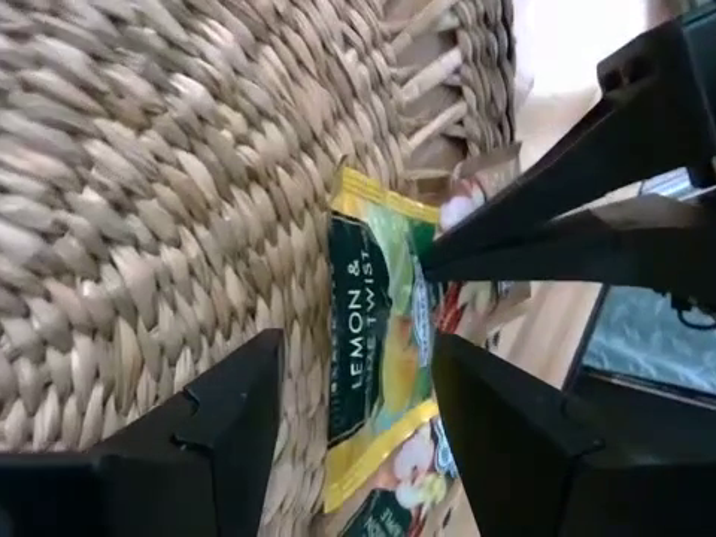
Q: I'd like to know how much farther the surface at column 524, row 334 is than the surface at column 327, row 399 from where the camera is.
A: With the surface at column 327, row 399 set to zero depth, the surface at column 524, row 334 sits at 112 millimetres.
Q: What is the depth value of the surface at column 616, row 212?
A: Relative to the camera, the surface at column 616, row 212 sits at a depth of 125 millimetres.
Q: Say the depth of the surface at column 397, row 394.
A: Along the camera's viewing axis, the surface at column 397, row 394 is 134 millimetres out.
